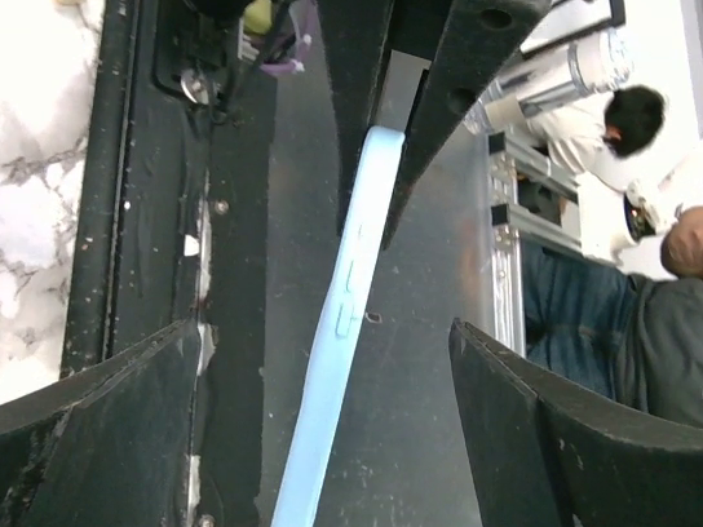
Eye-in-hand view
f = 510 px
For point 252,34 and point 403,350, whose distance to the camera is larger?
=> Point 403,350
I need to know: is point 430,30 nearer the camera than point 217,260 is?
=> Yes
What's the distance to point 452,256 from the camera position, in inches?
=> 25.2 inches
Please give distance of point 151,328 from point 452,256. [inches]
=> 15.6 inches
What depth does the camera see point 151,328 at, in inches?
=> 14.0 inches
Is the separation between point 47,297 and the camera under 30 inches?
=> Yes
